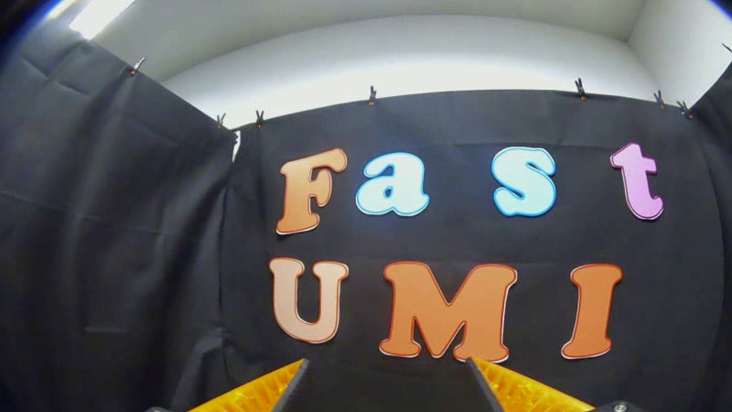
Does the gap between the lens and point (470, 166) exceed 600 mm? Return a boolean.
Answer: true
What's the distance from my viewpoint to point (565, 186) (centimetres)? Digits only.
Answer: 78.6
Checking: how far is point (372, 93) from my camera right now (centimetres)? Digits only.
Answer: 127.7
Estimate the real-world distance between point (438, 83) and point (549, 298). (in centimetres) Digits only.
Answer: 116.8
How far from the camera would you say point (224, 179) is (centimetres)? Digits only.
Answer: 137.5
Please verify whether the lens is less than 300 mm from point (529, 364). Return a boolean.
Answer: false
